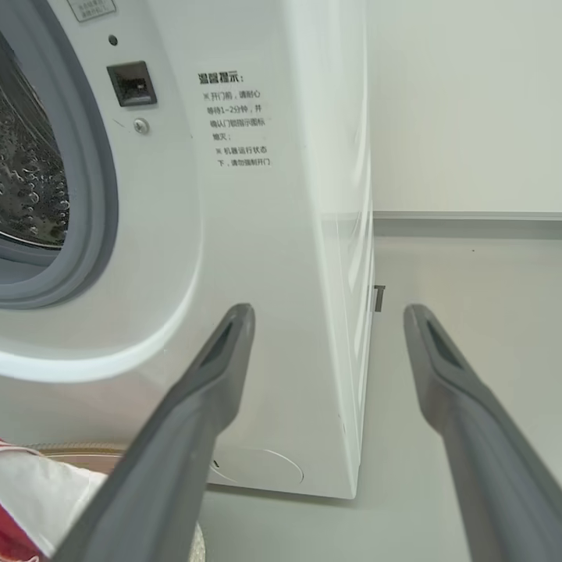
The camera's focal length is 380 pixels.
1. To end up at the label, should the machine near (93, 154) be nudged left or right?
right
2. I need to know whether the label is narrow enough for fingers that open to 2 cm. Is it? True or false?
false
